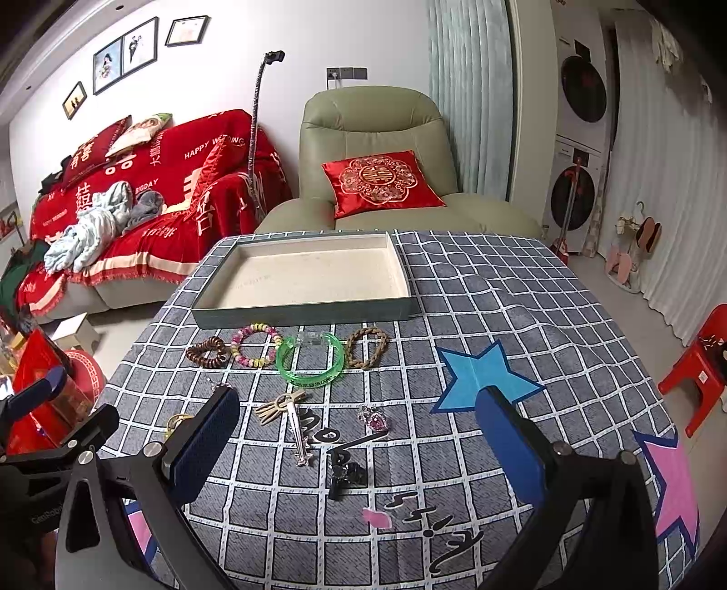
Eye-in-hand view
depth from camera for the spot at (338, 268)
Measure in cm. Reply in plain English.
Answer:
Estimated at 45.3 cm.
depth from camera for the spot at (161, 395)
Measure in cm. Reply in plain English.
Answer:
Estimated at 26.0 cm.
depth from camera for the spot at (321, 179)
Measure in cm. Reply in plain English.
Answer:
Estimated at 117.1 cm.
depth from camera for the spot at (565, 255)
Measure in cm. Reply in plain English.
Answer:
Estimated at 133.7 cm.
